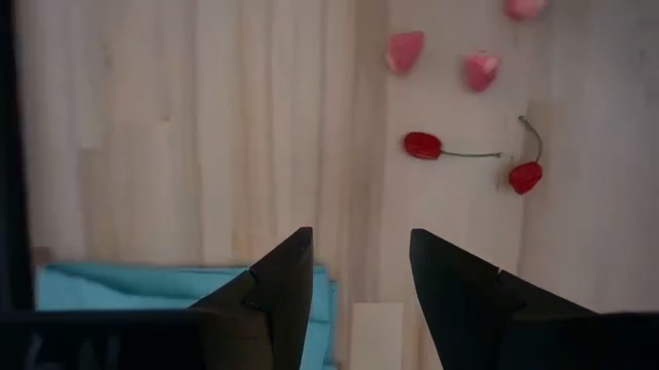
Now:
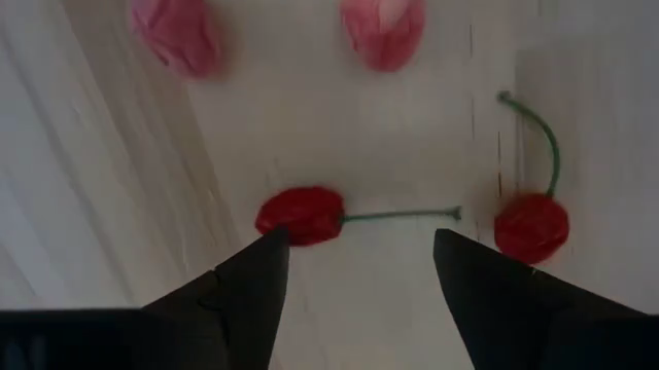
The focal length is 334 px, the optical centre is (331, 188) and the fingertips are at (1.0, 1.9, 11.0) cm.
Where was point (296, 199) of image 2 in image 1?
[422, 136]
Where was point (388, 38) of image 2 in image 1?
[485, 77]
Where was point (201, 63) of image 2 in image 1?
[401, 71]
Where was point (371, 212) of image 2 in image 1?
[452, 152]
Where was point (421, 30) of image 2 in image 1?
[495, 77]
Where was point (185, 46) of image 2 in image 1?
[402, 62]
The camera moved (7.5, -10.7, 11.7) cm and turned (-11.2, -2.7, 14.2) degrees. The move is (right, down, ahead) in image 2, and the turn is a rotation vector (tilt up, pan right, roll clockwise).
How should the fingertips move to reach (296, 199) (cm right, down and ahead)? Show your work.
Match in image 1: (422, 136)
Lens distortion: small
Without the rotation = (422, 136) rotated by (11.2, 2.7, -14.2) degrees = (420, 41)
Disparity in y = 41 − 199 = -158 px
Pixels from centre = 41 − 188 = -147 px
Depth = (focal length × move down − pixels from centre × move ahead) / disparity = (334 × (-10.7) − (-147) × 11.7) / (-158) = (-3573.8 − (-1719.9)) / (-158) = -1853.9 / (-158) = 11.7 cm
Right of the camera = (x − centre x) × depth / focal length = (296 − 331) × 11.7 / 334 = -1.2 cm
Down from the camera = (y − centre y) × depth / focal length = (199 − 188) × 11.7 / 334 = 0.4 cm
From the fingertips = (right, down, depth) − fingertips = (-1.2, 0.4, 11.7) − (1.0, 1.9, 11.0) = (-2.2, -1.5, 0.7) cm
Between the fingers? maybe
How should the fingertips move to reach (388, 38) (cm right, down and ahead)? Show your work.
Match in image 1: (485, 77)
Lens distortion: small
Without the rotation = (485, 77) rotated by (11.2, 2.7, -14.2) degrees = (477, -47)
Disparity in x = 477 − 388 = 89 px
Pixels from centre = 477 − 331 = 146 px
Depth = (focal length × move right − pixels from centre × move ahead) / disparity = (334 × 7.5 − 146 × 11.7) / 89 = (2505 − 1708.2) / 89 = 796.8 / 89 = 9.0 cm
Right of the camera = (x − centre x) × depth / focal length = (388 − 331) × 9.0 / 334 = 1.5 cm
Down from the camera = (y − centre y) × depth / focal length = (38 − 188) × 9.0 / 334 = -4.0 cm
From the fingertips = (right, down, depth) − fingertips = (1.5, -4.0, 9.0) − (1.0, 1.9, 11.0) = (0.5, -5.9, -2.0) cm
Between the fingers? no
